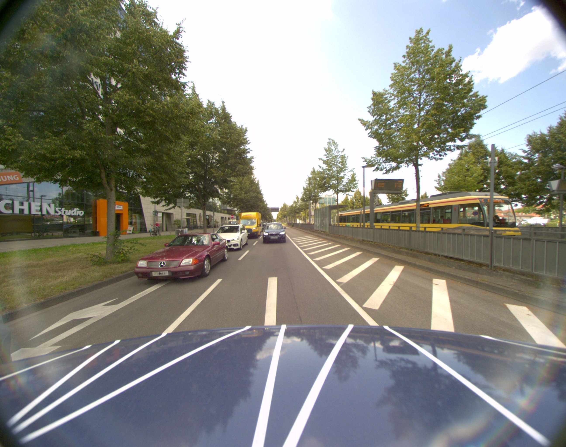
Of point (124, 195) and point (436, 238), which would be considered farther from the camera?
point (124, 195)

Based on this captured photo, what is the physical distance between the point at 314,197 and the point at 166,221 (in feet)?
94.7

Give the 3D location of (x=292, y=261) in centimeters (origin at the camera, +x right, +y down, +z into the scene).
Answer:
(35, 156, 870)

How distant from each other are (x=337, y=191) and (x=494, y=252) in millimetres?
13139

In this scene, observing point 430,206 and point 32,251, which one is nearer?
point 32,251

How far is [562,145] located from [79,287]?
34.1 metres

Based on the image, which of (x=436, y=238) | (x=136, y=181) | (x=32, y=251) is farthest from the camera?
(x=32, y=251)

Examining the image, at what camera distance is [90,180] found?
8.20 meters

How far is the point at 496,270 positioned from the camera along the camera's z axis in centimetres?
462

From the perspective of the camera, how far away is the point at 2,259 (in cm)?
831

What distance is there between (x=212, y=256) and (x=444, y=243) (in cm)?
733

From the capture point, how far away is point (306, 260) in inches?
348

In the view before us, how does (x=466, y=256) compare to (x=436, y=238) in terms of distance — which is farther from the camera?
(x=436, y=238)

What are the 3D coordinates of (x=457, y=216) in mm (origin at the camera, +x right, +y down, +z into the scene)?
(11174, -577, 12798)

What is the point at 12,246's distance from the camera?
13145mm

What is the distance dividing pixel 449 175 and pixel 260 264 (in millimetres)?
20761

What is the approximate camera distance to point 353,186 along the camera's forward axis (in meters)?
17.5

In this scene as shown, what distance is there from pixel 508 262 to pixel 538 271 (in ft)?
1.77

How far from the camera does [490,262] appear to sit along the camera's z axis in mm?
4766

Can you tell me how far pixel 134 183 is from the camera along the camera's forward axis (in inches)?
359

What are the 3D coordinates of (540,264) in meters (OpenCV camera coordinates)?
(4.97, 0.75, 3.85)

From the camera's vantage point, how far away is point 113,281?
586 cm

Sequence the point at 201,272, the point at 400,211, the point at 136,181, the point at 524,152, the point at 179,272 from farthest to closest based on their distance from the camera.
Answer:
1. the point at 524,152
2. the point at 400,211
3. the point at 136,181
4. the point at 201,272
5. the point at 179,272
